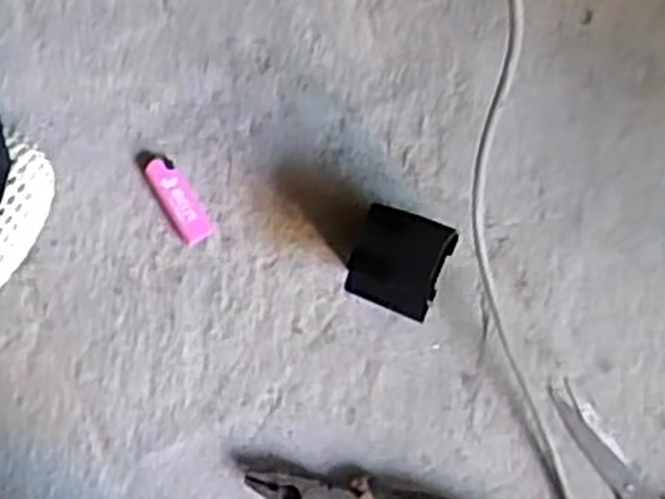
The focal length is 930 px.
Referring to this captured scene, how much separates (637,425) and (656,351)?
0.052 meters

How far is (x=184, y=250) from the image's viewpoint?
0.639 m

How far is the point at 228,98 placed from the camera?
0.645 m

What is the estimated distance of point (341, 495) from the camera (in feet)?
2.032

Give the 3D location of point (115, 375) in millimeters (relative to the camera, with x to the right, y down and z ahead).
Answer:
(-150, 87, 635)

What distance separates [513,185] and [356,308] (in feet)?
0.450

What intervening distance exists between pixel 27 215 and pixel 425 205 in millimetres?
269

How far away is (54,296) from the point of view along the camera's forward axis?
0.635 meters

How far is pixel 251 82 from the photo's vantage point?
64.6cm

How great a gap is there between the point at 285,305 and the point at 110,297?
0.400 feet

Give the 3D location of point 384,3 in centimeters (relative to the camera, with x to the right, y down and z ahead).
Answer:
(3.6, -17.2, 65.0)

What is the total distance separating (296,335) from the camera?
64.0cm

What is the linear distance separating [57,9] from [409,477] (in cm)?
40.6

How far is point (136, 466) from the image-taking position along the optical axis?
632 millimetres

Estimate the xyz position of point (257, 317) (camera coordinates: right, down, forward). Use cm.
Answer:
(-5.2, 4.7, 64.0)

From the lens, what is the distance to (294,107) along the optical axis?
0.648 m

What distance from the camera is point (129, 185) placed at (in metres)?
0.639

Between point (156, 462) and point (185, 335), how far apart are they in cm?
8.9
